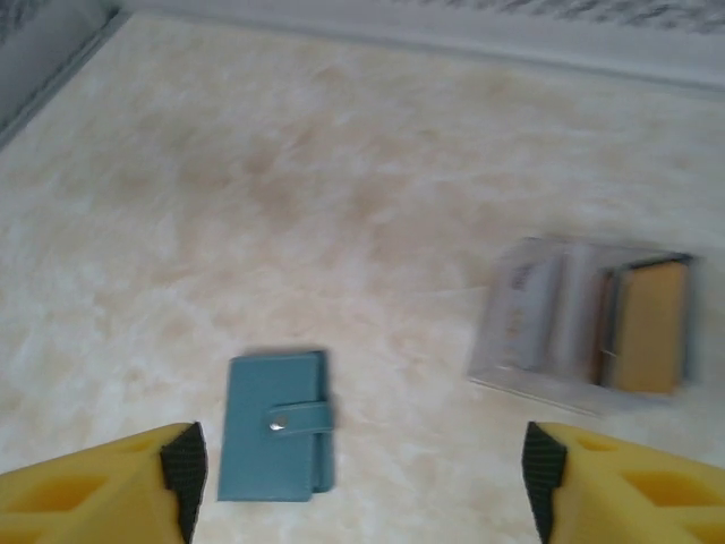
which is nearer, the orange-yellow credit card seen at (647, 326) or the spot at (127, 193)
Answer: The orange-yellow credit card seen at (647, 326) is nearer.
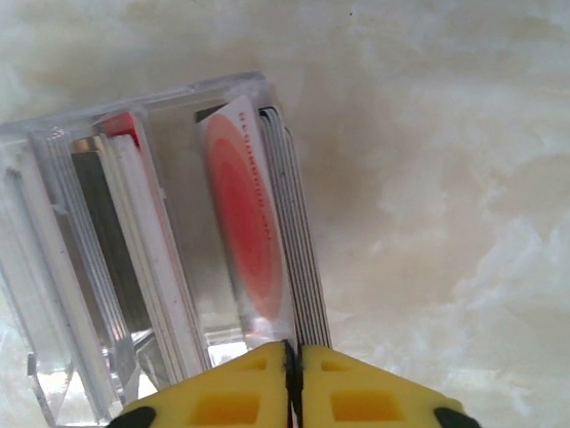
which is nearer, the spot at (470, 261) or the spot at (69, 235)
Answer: The spot at (69, 235) is nearer.
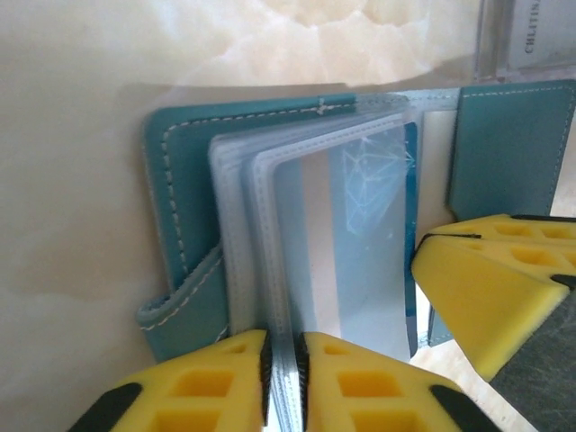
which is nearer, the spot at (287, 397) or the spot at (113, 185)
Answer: The spot at (113, 185) is nearer.
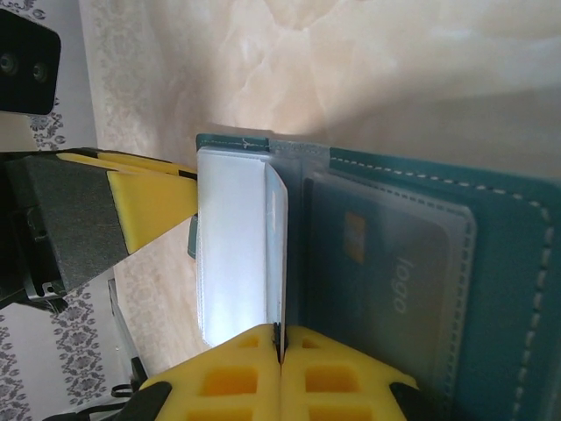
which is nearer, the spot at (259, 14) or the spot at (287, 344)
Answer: The spot at (287, 344) is nearer.
